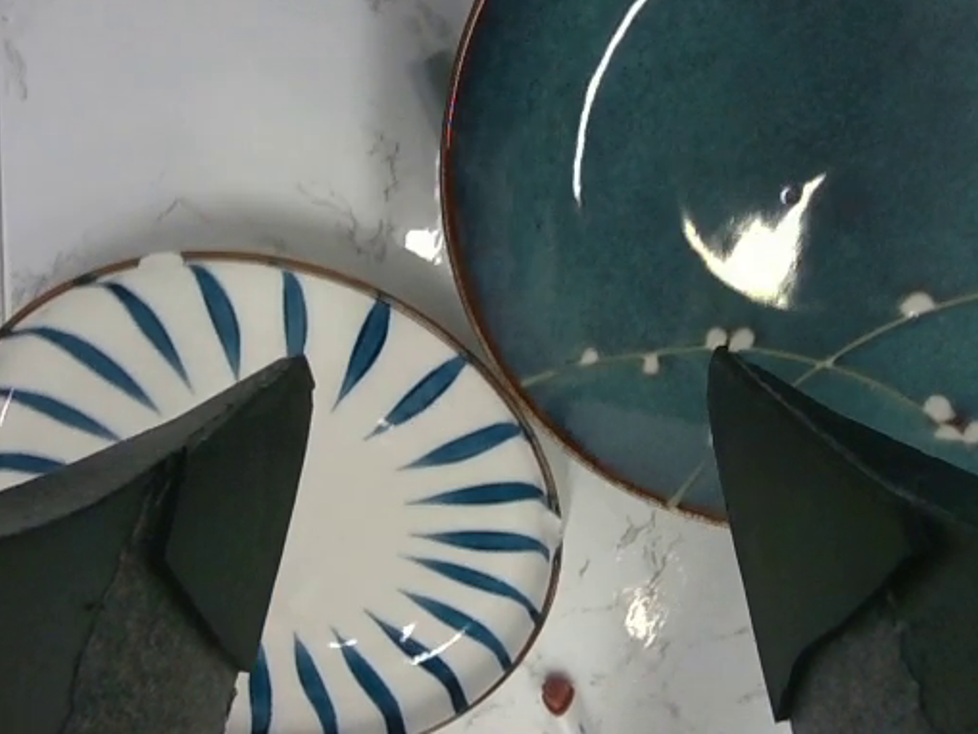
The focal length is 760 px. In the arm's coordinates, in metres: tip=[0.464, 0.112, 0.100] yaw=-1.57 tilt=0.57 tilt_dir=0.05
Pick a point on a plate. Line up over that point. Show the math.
Plate: pixel (419, 562)
Going straight down, the gripper lands at: (515, 277)
Gap right in the image ≈ -0.035 m
Gap up in the image ≈ -0.112 m
Image right, in the arm's axes = (cos(yaw), sin(yaw)) = (cos(-1.57), sin(-1.57)) = (0.001, -1.000)
Image up, in the arm's axes = (-sin(yaw), cos(yaw)) = (1.000, 0.001)
Move = gap right × image right + gap up × image up = -0.035 × (0.001, -1.000) + (-0.112) × (1.000, 0.001) = (-0.112, 0.035) m
Target = tip + move = (0.464, 0.112) + (-0.112, 0.035) = (0.352, 0.147) m
Length of the move = √((-0.112)² + 0.035²) = 0.117 m
Lined up before moving (within 0.02 m)? 0.117 ≥ 0.02, so no
